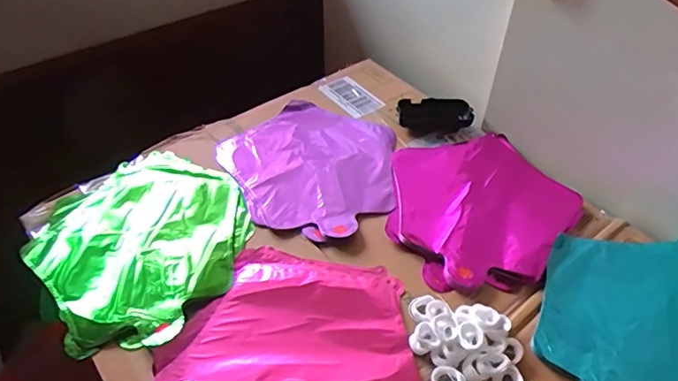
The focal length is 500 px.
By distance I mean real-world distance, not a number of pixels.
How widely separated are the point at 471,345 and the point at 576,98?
0.352m

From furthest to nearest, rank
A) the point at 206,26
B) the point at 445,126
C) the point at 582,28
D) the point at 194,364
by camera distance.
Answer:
the point at 206,26
the point at 445,126
the point at 582,28
the point at 194,364

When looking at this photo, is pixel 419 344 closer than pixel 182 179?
Yes

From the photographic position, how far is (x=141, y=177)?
2.215ft

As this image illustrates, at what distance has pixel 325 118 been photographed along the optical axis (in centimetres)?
76.6

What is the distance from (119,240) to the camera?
59.9cm

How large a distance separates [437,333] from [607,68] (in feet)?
1.254

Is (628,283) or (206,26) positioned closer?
(628,283)

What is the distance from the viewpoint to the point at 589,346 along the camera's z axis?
502mm

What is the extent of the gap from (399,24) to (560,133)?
0.672 meters

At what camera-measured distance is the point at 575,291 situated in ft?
1.796

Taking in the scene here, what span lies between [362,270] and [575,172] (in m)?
0.321

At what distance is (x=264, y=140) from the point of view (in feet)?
2.400

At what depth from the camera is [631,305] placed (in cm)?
54.2

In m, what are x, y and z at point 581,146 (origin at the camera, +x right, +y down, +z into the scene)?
(0.315, -0.058, 0.647)

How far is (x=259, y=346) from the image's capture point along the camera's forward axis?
1.653 ft

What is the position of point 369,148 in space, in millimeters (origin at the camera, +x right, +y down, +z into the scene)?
(44, -60, 711)

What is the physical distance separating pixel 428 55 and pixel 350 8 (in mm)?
241

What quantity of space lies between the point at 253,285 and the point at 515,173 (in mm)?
385

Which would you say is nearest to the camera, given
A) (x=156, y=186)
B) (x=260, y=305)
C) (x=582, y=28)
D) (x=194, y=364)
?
(x=194, y=364)

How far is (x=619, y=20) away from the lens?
1.862 feet

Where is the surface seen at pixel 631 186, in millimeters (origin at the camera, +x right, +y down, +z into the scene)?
(367, -6, 624)
